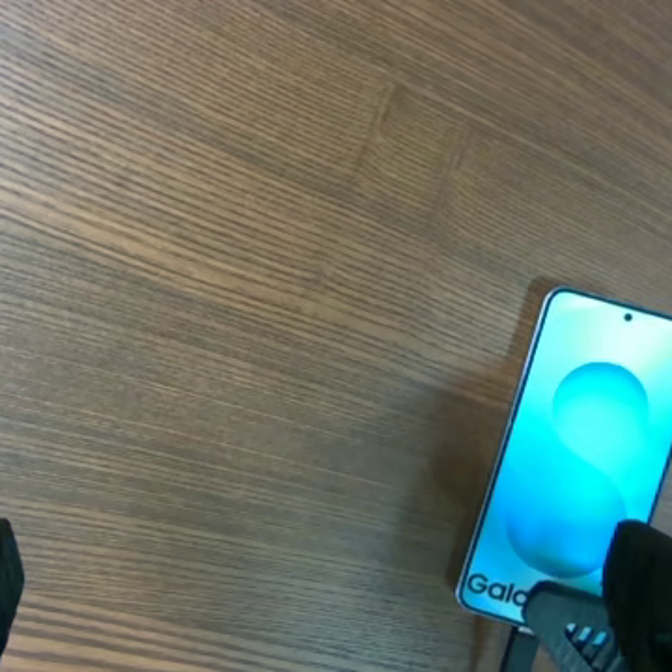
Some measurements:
[request] To center the gripper on the phone, go left or right?
[reply] right
[request] From the camera, how far is the phone, in mm? Number only.
[reply] 271
